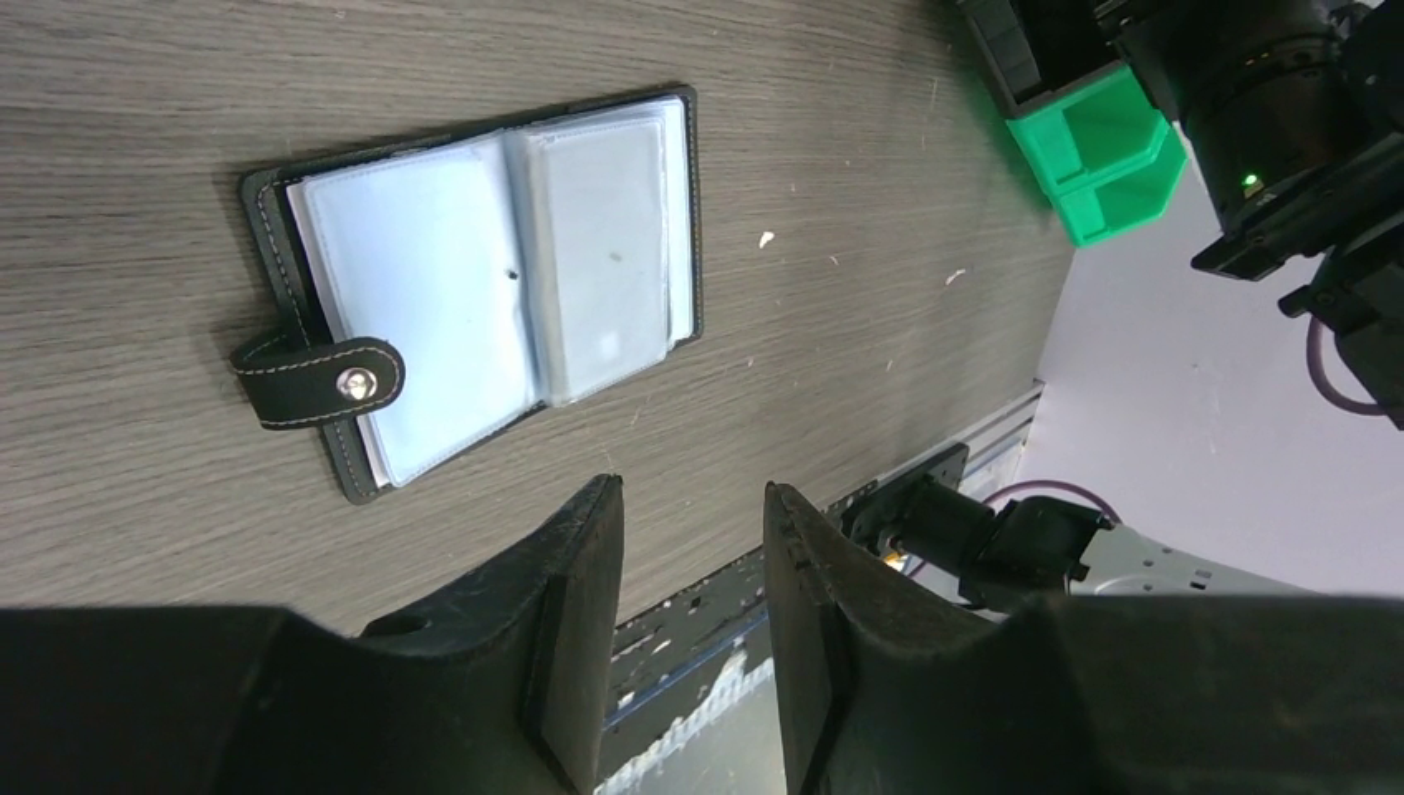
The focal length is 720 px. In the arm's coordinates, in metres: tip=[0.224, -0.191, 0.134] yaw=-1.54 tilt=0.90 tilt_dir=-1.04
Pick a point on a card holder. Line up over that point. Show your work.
Card holder: pixel (482, 290)
Where the gripper would land: (426, 349)
Gap right in the picture ≈ 0.021 m
Gap up in the picture ≈ 0.013 m
Picture right, in the arm's axes = (cos(yaw), sin(yaw)) = (cos(-1.54), sin(-1.54)) = (0.031, -1.000)
Picture up, in the arm's axes = (-sin(yaw), cos(yaw)) = (1.000, 0.031)
Move = gap right × picture right + gap up × picture up = 0.021 × (0.031, -1.000) + 0.013 × (1.000, 0.031) = (0.014, -0.021) m
Goal = tip + move = (0.224, -0.191) + (0.014, -0.021) = (0.238, -0.212) m
Length of the move = √(0.014² + (-0.021)²) = 0.025 m
Lined up to begin with (within 0.02 m)? 0.025 ≥ 0.02, so no
